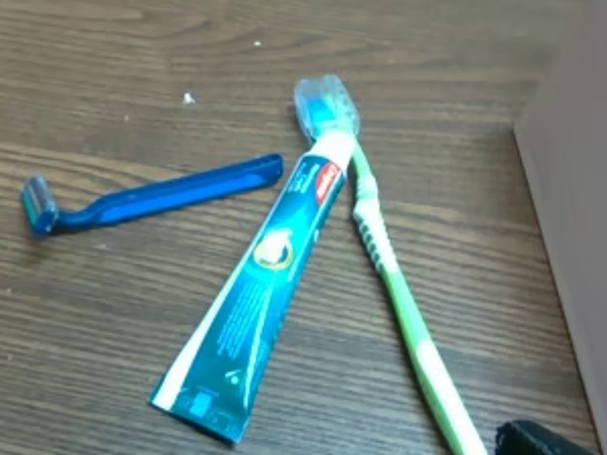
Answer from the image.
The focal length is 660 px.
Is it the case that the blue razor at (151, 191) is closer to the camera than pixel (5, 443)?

no

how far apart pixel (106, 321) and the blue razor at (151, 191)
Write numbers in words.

six centimetres

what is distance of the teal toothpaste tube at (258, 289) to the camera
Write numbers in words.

twenty-four centimetres

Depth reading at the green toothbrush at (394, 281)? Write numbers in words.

twenty-seven centimetres

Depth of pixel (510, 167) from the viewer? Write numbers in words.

thirty-four centimetres

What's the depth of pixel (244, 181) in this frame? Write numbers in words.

twenty-nine centimetres

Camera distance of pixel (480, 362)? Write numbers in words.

twenty-six centimetres

